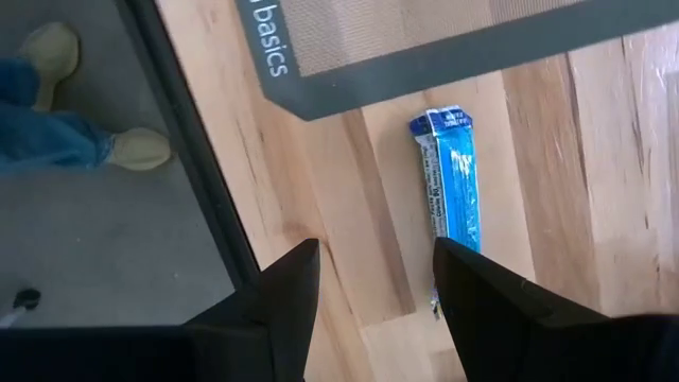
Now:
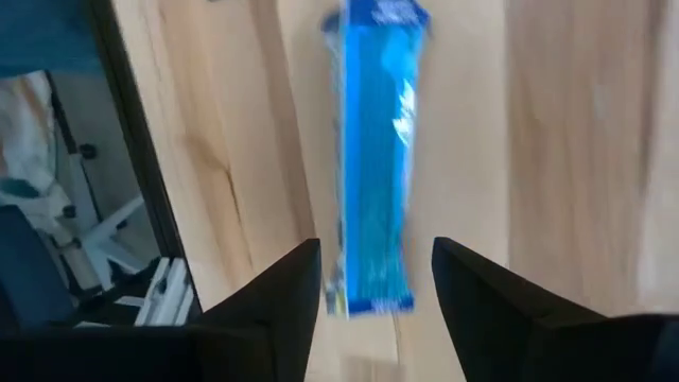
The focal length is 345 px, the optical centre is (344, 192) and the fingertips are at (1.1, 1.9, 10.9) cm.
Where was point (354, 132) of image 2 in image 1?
[450, 197]
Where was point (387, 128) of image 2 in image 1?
[465, 193]
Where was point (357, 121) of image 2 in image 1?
[450, 190]
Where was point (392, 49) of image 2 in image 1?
[460, 141]
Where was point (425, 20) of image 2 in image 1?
[471, 121]
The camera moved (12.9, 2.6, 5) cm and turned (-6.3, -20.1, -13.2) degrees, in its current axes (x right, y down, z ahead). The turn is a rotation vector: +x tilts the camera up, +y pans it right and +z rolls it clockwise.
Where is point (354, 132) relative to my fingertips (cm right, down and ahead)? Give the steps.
In image 1: (450, 197)
Lens distortion: small
Without the rotation = (450, 197) rotated by (6.3, 20.1, 13.2) degrees = (604, 201)
Parallax in x = 604 - 354 = 250 px
Pixels from centre = 604 - 344 = 260 px
Depth = (focal length * move right - pixels from centre * move ahead) / parallax = (345 * 12.9 - 260 * 5) / 250 = (4450.5 - 1300) / 250 = 3150.5 / 250 = 12.6 cm
Right of the camera = (x - centre x) * depth / focal length = (354 - 344) * 12.6 / 345 = 0.4 cm
Down from the camera = (y - centre y) * depth / focal length = (132 - 192) * 12.6 / 345 = -2.2 cm
From the fingertips = (right, down, depth) - fingertips = (0.4, -2.2, 12.6) - (1.1, 1.9, 10.9) = (-0.7, -4.1, 1.7) cm
Between the fingers? no
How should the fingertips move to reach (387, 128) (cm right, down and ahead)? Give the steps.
In image 1: (465, 193)
Lens distortion: small
Without the rotation = (465, 193) rotated by (6.3, 20.1, 13.2) degrees = (627, 201)
Parallax in x = 627 - 387 = 240 px
Pixels from centre = 627 - 344 = 283 px
Depth = (focal length * move right - pixels from centre * move ahead) / parallax = (345 * 12.9 - 283 * 5) / 240 = (4450.5 - 1415) / 240 = 3035.5 / 240 = 12.6 cm
Right of the camera = (x - centre x) * depth / focal length = (387 - 344) * 12.6 / 345 = 1.6 cm
Down from the camera = (y - centre y) * depth / focal length = (128 - 192) * 12.6 / 345 = -2.3 cm
From the fingertips = (right, down, depth) - fingertips = (1.6, -2.3, 12.6) - (1.1, 1.9, 10.9) = (0.5, -4.2, 1.7) cm
Between the fingers? no
